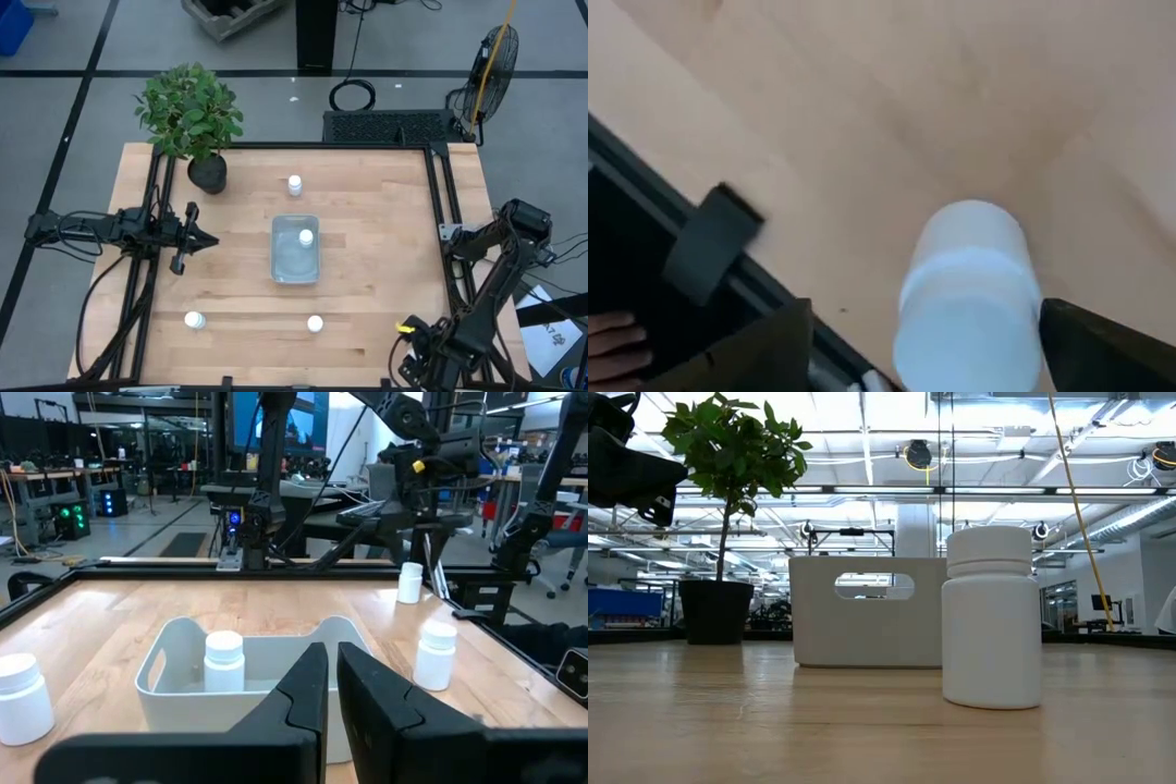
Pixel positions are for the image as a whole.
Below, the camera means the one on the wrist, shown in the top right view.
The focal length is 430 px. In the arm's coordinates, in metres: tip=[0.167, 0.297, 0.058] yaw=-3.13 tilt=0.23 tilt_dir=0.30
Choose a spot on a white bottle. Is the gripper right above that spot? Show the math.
White bottle: pixel (967, 312)
Going straight down, the gripper lands at: (925, 314)
Gap right in the picture ≈ 0.011 m
Gap up in the picture ≈ 0.003 m
Picture right, in the arm's axes = (cos(yaw), sin(yaw)) = (cos(-3.13), sin(-3.13)) = (-1.000, -0.012)
Picture up, in the arm's axes = (-sin(yaw), cos(yaw)) = (0.012, -1.000)
Move = gap right × picture right + gap up × picture up = 0.011 × (-1.000, -0.012) + 0.003 × (0.012, -1.000) = (-0.011, -0.003) m
Target = tip + move = (0.167, 0.297) + (-0.011, -0.003) = (0.156, 0.294) m
Distance to move = √((-0.011)² + (-0.003)²) = 0.011 m
Lined up (within 0.02 m)? 0.011 < 0.02, so yes
